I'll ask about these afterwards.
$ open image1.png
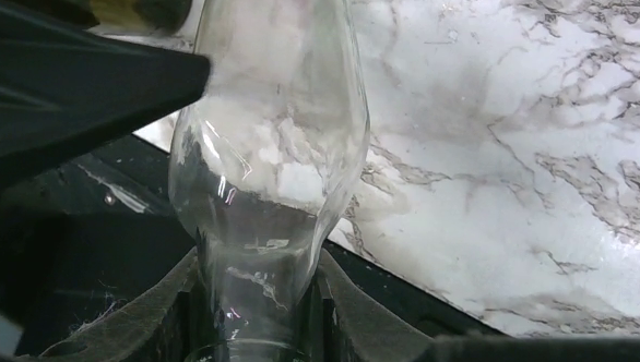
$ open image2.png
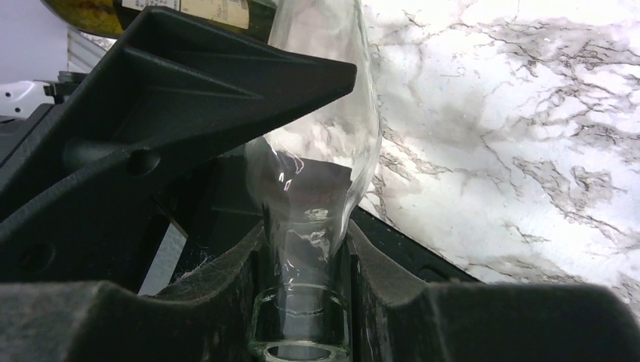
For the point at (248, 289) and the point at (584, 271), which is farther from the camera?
The farther one is the point at (584, 271).
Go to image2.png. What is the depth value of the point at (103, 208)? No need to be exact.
3 inches or so.
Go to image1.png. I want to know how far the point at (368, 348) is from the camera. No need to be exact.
Depth: 3 inches.
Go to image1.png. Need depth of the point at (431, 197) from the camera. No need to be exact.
The camera is 13 inches from the point at (431, 197).
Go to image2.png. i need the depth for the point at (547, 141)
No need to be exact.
Maybe 10 inches.
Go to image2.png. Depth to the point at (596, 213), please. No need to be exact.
Around 10 inches.
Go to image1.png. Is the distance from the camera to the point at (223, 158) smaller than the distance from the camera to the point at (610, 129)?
Yep.
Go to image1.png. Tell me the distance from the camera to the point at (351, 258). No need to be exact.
Close to 14 inches.
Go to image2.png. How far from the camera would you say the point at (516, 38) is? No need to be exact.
10 inches from the camera.
